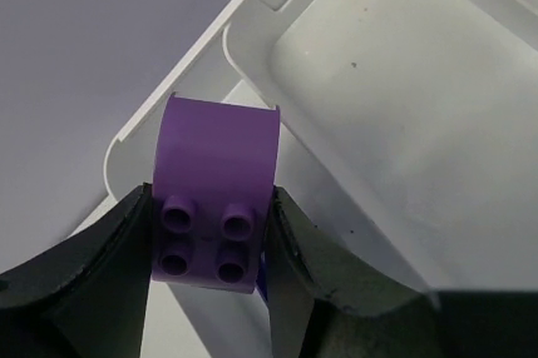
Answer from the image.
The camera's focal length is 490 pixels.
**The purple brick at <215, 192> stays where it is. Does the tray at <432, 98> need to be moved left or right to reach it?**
left

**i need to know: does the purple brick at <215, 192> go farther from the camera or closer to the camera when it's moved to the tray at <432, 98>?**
farther

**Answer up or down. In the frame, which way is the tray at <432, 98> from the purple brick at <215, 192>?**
up

